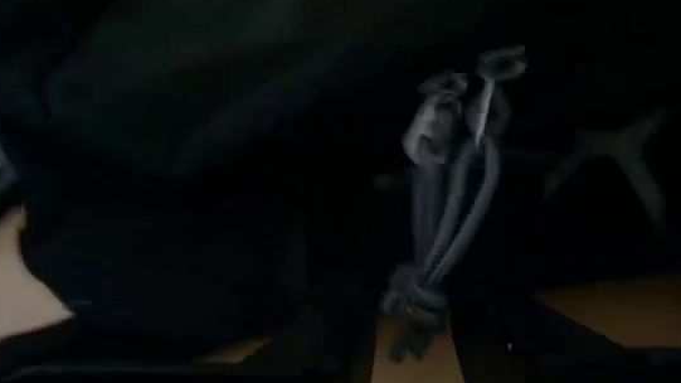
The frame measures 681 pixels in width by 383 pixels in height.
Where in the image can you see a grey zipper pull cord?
[446, 212]

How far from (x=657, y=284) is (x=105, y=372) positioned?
0.162 m

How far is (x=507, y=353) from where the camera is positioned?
0.063 meters

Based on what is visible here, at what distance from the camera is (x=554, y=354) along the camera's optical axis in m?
0.054

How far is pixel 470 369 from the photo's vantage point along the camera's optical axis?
0.268ft

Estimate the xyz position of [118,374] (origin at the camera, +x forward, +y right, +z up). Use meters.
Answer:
(0.036, -0.019, -0.016)

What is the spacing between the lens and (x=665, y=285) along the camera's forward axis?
0.130 meters

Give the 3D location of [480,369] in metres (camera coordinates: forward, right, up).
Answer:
(0.076, 0.027, -0.034)

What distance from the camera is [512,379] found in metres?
0.062

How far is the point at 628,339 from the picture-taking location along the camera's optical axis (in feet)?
0.401

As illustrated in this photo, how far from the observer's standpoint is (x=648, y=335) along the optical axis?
0.122 m

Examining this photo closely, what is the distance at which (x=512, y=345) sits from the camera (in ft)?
0.200
